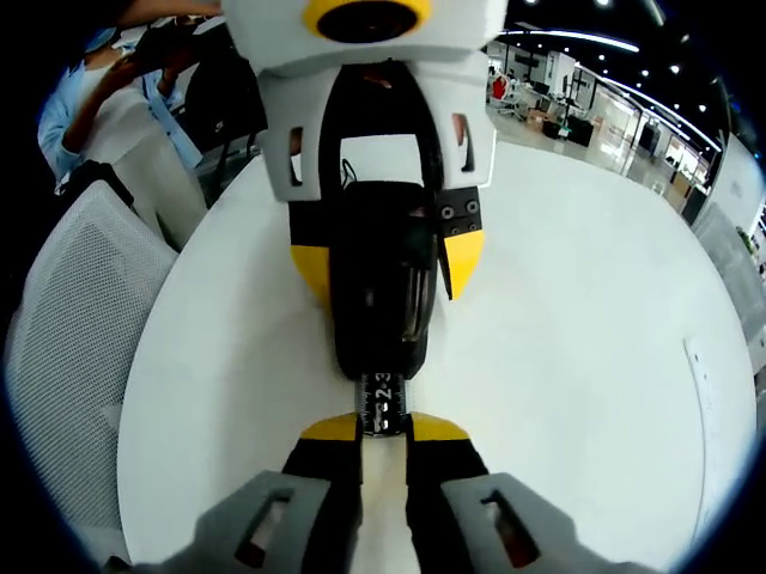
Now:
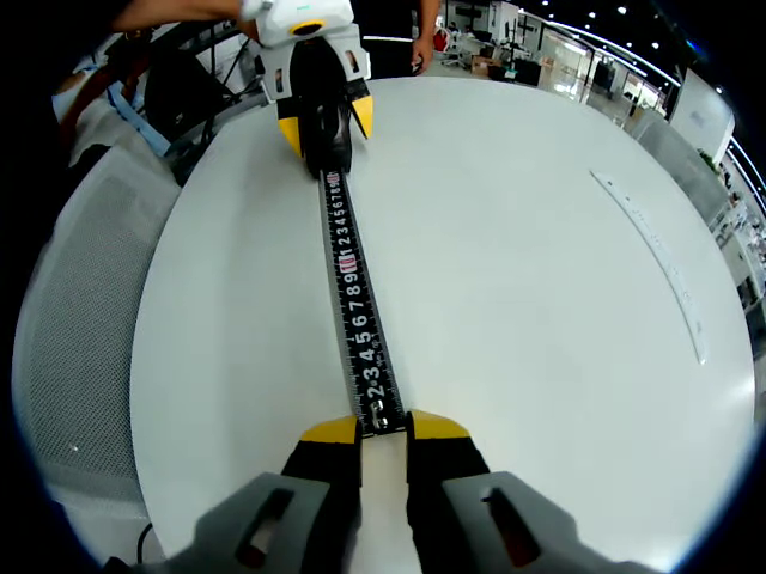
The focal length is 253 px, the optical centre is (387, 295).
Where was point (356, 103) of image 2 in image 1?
[450, 241]
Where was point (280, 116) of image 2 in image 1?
[297, 235]
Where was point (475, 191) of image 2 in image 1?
[579, 429]
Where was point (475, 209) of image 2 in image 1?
[570, 466]
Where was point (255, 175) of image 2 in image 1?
[261, 298]
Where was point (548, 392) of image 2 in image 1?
out of view
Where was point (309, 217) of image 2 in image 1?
hidden
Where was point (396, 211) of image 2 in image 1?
hidden
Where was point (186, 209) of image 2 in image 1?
[170, 310]
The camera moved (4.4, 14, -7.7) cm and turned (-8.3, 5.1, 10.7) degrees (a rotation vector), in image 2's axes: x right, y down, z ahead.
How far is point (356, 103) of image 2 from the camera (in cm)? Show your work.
Same point in image 1: (450, 241)
Lens distortion: too large to triangulate
Estimated depth ~ 19.3 cm
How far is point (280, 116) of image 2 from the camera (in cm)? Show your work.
Same point in image 1: (297, 235)
Lens distortion: too large to triangulate
Estimated depth ~ 18.7 cm
